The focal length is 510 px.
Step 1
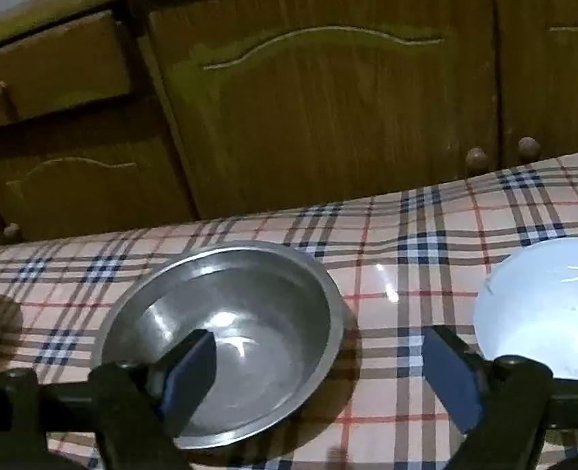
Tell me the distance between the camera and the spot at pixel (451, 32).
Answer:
456 millimetres
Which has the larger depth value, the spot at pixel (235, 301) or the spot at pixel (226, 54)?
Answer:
the spot at pixel (226, 54)
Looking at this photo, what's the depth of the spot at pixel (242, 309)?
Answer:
365 millimetres
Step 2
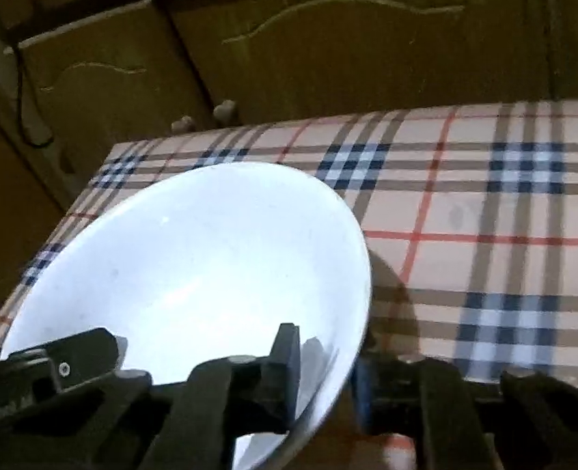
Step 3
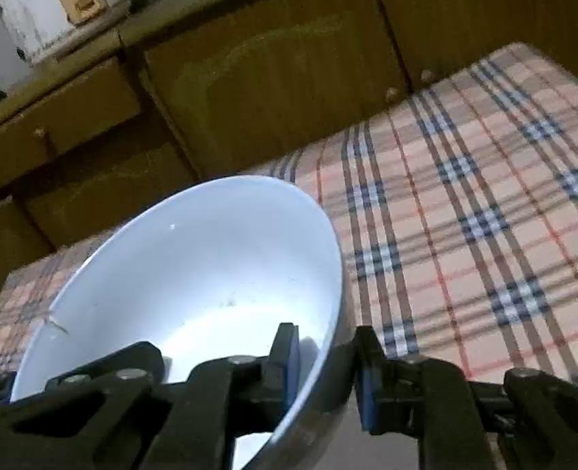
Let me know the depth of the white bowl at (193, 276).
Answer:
190 millimetres
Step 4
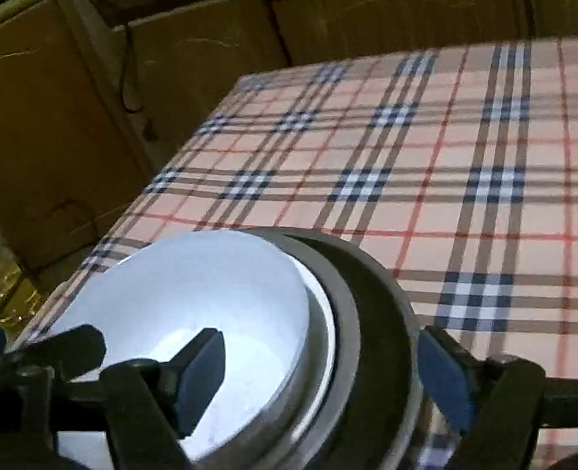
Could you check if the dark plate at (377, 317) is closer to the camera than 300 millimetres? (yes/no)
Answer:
yes
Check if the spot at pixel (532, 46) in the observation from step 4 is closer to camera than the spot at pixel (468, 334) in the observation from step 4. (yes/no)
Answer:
no
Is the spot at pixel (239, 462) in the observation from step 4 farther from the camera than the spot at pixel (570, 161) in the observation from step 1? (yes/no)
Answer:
no
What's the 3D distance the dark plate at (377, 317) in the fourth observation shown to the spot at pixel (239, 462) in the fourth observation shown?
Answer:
106 millimetres
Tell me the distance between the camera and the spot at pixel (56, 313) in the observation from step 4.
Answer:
361 millimetres
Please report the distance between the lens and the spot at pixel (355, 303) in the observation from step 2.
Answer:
136 millimetres
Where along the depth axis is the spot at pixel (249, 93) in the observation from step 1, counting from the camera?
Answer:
547 millimetres
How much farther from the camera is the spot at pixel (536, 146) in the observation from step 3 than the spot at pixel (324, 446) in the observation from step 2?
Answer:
280 millimetres
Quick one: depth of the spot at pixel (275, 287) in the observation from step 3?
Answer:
176 millimetres
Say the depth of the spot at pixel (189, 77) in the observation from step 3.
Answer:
762 millimetres
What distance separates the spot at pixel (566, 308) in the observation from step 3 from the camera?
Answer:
319 millimetres
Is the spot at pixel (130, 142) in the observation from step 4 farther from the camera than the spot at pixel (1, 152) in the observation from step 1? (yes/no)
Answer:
yes
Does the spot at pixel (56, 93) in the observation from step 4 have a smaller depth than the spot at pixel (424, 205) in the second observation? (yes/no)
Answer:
no
